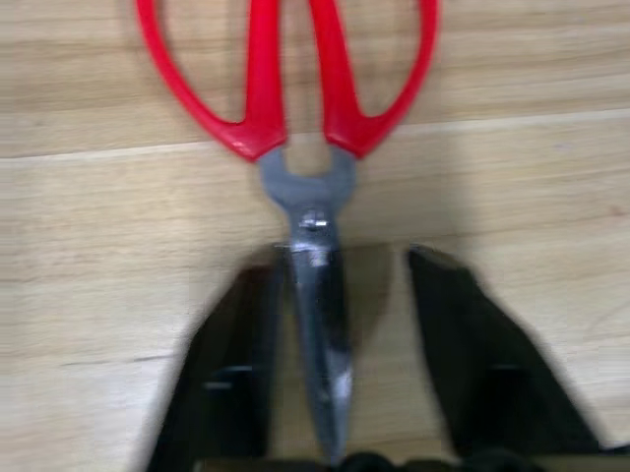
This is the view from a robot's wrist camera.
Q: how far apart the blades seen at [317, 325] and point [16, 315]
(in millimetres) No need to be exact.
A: 80 mm
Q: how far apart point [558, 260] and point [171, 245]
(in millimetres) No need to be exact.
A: 114 mm
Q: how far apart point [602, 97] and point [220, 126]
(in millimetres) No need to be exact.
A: 121 mm
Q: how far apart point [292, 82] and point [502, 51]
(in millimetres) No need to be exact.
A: 69 mm
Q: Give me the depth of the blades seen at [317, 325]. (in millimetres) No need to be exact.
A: 103 mm
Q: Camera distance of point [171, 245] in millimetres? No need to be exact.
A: 106 mm
